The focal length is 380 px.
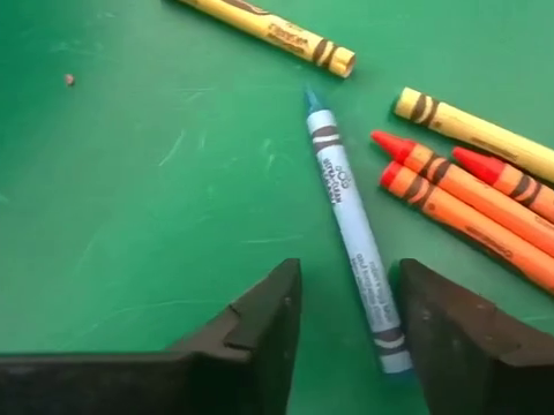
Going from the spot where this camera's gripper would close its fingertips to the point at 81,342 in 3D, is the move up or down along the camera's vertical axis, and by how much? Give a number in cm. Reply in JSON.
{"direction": "down", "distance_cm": 2.0}

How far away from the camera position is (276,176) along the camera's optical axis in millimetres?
115

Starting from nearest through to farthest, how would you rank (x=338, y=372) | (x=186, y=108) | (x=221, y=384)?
(x=221, y=384) → (x=338, y=372) → (x=186, y=108)

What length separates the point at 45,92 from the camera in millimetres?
135

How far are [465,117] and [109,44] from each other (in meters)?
0.12

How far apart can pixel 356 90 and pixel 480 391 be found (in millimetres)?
89

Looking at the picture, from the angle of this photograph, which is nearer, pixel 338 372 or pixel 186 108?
pixel 338 372

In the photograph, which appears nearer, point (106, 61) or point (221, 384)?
point (221, 384)

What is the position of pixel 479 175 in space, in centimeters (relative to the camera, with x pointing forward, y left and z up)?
(10.1, -5.8, 0.9)

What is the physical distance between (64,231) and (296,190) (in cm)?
7.4

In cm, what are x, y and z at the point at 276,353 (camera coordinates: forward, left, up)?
(7.1, 0.0, -2.8)

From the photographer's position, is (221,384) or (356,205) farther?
(356,205)

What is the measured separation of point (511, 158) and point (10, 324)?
0.513 ft

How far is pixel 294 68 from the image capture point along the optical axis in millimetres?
121

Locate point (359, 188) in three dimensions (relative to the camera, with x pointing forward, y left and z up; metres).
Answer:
(0.110, -0.025, 0.006)

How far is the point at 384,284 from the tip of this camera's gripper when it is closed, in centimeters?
1.1

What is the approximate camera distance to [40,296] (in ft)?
0.40

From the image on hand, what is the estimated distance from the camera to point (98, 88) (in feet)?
0.43

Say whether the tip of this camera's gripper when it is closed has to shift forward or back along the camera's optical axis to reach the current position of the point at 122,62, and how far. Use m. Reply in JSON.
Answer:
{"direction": "forward", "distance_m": 0.025}

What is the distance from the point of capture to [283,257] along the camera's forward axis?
4.34 inches

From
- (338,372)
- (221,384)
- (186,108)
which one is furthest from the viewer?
(186,108)

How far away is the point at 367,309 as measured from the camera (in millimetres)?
102

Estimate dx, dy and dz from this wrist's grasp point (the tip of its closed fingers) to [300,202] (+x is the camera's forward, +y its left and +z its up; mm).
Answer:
(5, 14, 22)

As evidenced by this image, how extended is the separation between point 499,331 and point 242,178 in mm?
80

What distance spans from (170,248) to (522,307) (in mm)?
103

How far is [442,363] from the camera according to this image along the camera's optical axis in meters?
0.07

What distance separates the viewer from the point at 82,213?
0.405ft
